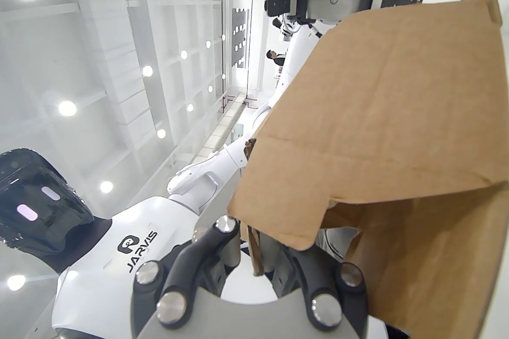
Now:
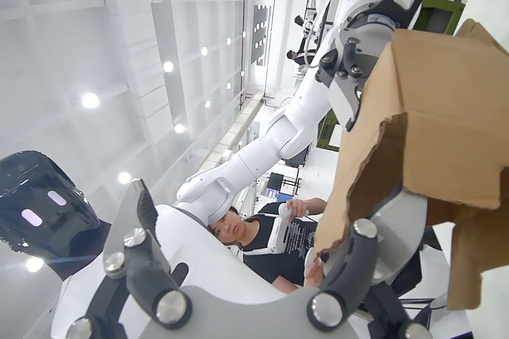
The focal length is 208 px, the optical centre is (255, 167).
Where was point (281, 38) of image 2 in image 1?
[260, 41]
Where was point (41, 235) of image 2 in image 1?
[36, 229]
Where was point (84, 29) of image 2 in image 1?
[59, 34]
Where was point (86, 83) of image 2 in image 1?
[62, 90]
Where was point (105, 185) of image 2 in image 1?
[87, 196]
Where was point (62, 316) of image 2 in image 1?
[62, 306]
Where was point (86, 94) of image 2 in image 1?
[62, 101]
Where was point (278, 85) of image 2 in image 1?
[259, 86]
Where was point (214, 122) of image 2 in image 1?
[197, 125]
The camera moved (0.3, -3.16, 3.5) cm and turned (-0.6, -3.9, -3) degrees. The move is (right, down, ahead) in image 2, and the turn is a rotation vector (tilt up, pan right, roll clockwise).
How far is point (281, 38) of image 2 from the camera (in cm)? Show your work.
Match in image 1: (260, 41)
Lens distortion: small
Corrected for the turn = (260, 41) rotated by (0.6, 3.9, 3) degrees = (281, 38)
Disparity in x = 281 - 281 = 0 px, too small to triangulate
Estimated depth ≈ 602.3 cm
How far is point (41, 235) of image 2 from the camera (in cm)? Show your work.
Match in image 1: (36, 229)
Lens distortion: too large to triangulate
Estimated depth ≈ 35.4 cm
